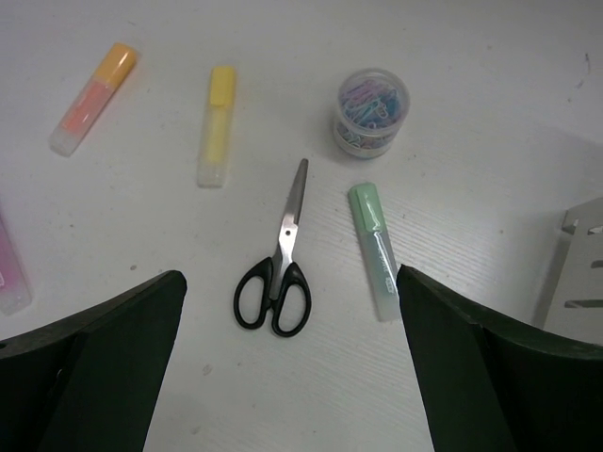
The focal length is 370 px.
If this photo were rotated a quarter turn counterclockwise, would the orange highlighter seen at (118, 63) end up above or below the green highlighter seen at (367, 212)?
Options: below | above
below
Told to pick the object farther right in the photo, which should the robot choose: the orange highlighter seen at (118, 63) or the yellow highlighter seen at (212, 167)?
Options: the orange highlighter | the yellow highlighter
the yellow highlighter
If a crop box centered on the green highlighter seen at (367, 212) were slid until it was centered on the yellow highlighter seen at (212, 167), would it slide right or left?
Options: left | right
left
